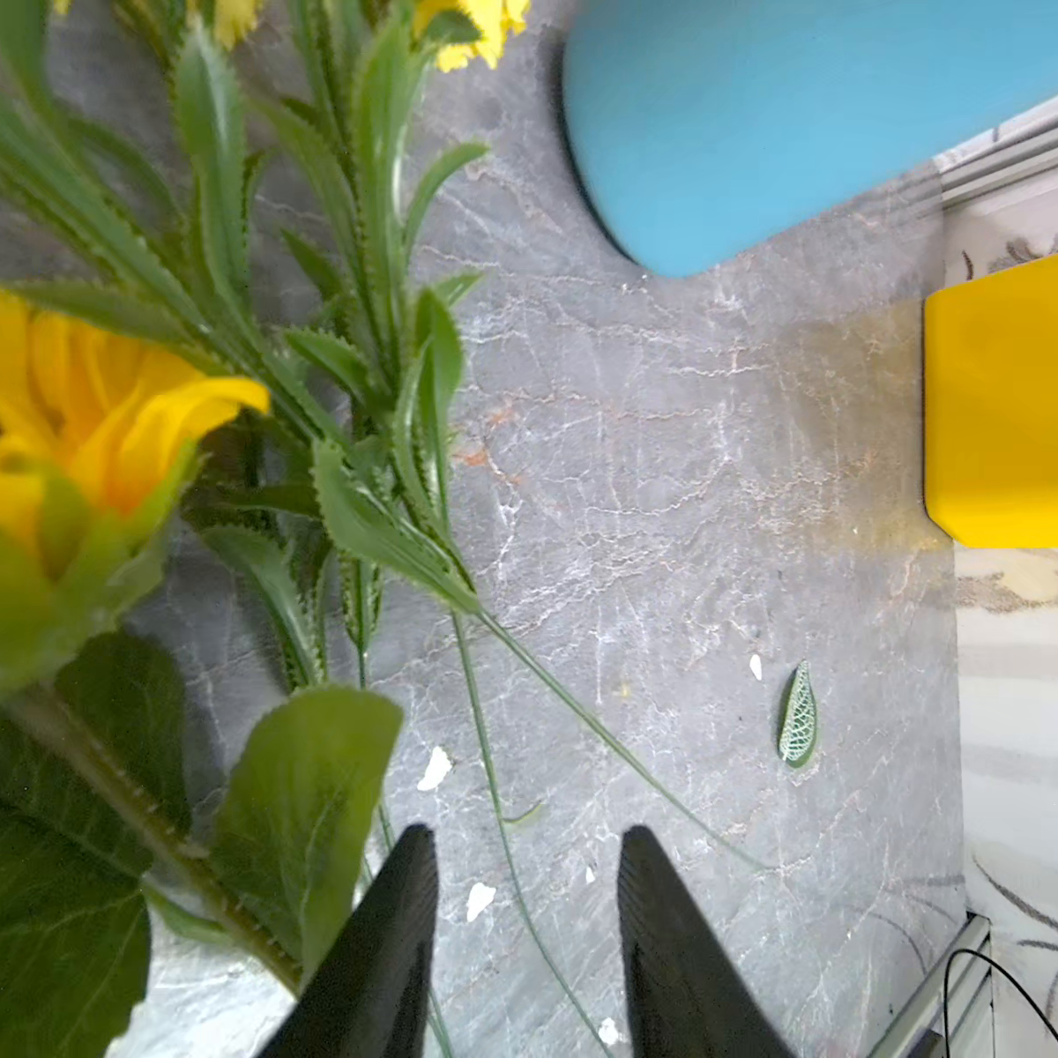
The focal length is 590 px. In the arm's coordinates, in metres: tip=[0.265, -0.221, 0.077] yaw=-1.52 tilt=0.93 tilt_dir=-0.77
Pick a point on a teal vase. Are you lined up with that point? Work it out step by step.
Teal vase: at (758, 138)
Where the gripper would land if lowered straight down: (331, 772)
Offset right in the picture ≈ 0.094 m
Offset up in the picture ≈ 0.163 m
Picture right, in the arm's axes = (cos(yaw), sin(yaw)) = (cos(-1.52), sin(-1.52)) = (0.051, -0.999)
Picture up, in the arm's axes = (-sin(yaw), cos(yaw)) = (0.999, 0.051)
Move = offset right × picture right + offset up × picture up = 0.094 × (0.051, -0.999) + 0.163 × (0.999, 0.051) = (0.168, -0.086) m
New position = tip + move = (0.265, -0.221) + (0.168, -0.086) = (0.433, -0.307) m
Length of the move = √(0.168² + (-0.086)²) = 0.189 m
Lined up (within 0.02 m)? 0.189 ≥ 0.02, so no
